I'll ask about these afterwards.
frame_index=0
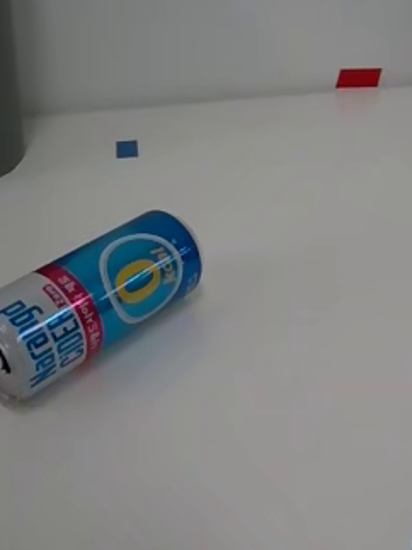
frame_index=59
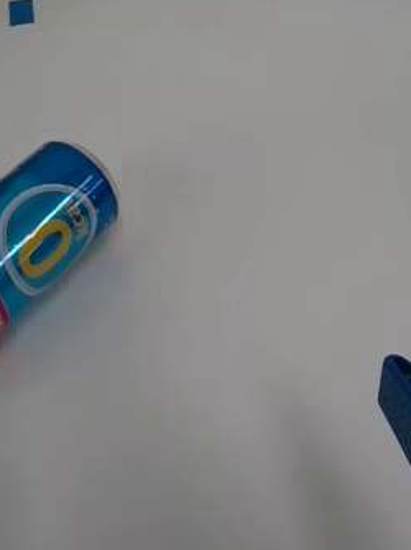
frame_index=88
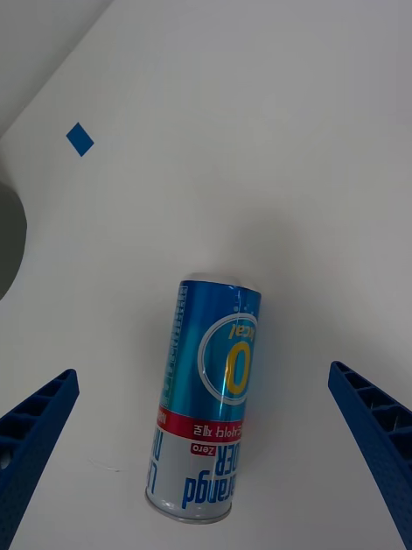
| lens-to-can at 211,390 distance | 0.19 m |
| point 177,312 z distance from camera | 0.21 m |
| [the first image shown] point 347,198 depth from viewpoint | 0.51 m |
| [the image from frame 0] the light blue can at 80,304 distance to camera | 0.32 m |
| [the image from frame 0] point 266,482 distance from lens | 0.28 m |
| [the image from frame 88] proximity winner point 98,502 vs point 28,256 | point 98,502 |
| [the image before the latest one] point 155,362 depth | 0.29 m |
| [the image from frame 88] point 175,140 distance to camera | 0.29 m |
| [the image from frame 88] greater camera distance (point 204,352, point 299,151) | point 299,151 |
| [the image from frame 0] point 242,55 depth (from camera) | 0.68 m |
